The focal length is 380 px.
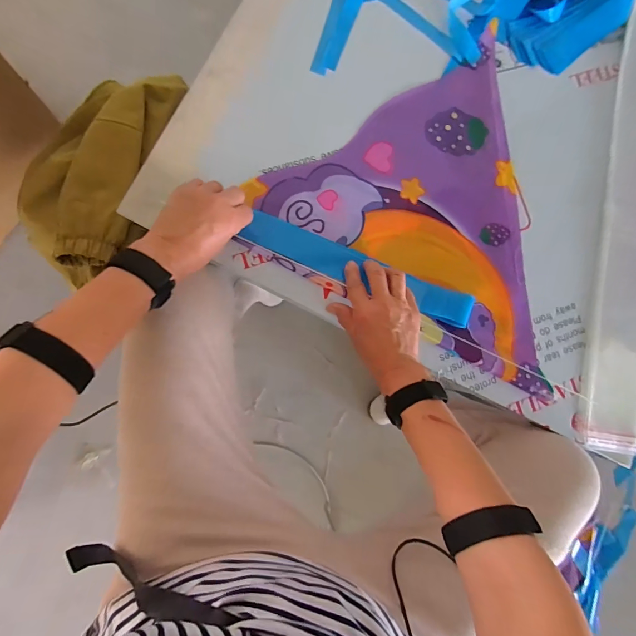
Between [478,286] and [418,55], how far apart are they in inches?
13.61

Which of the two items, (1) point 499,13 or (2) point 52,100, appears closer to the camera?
(1) point 499,13

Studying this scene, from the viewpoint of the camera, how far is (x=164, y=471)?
0.402 m

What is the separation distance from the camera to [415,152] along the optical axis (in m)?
0.530

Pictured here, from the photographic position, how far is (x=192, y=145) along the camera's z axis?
1.633 feet

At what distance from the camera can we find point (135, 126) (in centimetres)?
51.4

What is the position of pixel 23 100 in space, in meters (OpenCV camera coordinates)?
(-0.543, -0.402, 0.685)

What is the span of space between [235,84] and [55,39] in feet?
2.219

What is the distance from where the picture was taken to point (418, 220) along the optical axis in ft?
1.684

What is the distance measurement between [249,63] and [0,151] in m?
0.565

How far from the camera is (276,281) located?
0.494m

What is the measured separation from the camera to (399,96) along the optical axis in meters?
0.532

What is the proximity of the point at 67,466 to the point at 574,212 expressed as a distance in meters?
1.055

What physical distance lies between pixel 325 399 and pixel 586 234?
63.3 cm

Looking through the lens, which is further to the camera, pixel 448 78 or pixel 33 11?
pixel 33 11

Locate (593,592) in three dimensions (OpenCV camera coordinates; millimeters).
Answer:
(637, 634, 881)

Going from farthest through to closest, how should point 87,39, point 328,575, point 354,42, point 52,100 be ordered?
1. point 87,39
2. point 52,100
3. point 354,42
4. point 328,575

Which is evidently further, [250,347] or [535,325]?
[250,347]

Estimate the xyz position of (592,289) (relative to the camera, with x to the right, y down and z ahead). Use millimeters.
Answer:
(403, -42, 550)

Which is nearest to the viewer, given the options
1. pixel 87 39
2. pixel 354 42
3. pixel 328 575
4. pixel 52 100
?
pixel 328 575

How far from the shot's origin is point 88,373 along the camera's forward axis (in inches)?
12.37

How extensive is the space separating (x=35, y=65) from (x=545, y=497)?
3.975 feet

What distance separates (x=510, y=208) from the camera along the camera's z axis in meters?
0.540
